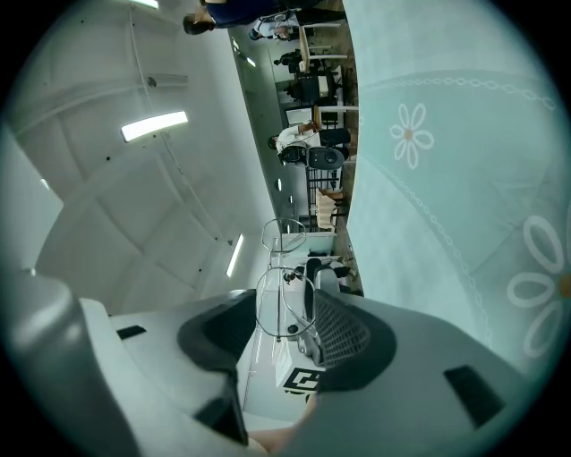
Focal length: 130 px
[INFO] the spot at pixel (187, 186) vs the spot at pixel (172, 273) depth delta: 0.45 m.
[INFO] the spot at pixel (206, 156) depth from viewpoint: 2.99 m.
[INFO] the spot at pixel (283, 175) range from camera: 5.50 m.
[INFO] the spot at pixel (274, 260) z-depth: 4.35 m.
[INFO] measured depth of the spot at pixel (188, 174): 2.62 m.
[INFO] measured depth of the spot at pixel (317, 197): 2.92 m.
